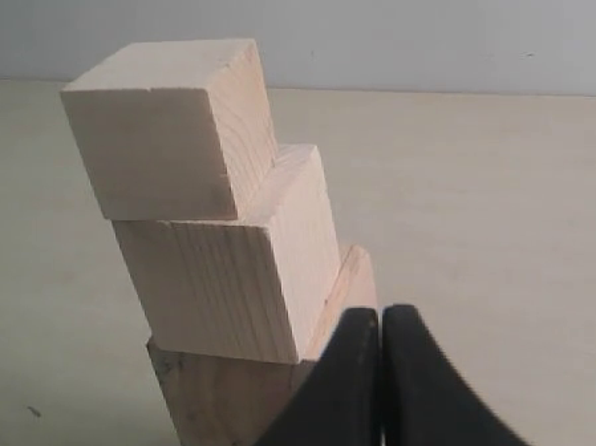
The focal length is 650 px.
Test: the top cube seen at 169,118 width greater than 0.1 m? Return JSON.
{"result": false}
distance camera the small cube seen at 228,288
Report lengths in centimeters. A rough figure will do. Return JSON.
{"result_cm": 19}
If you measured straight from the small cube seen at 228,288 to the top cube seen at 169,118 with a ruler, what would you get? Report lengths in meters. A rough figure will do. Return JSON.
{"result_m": 0.05}
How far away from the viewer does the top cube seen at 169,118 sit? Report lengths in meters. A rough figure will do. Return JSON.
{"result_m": 0.16}
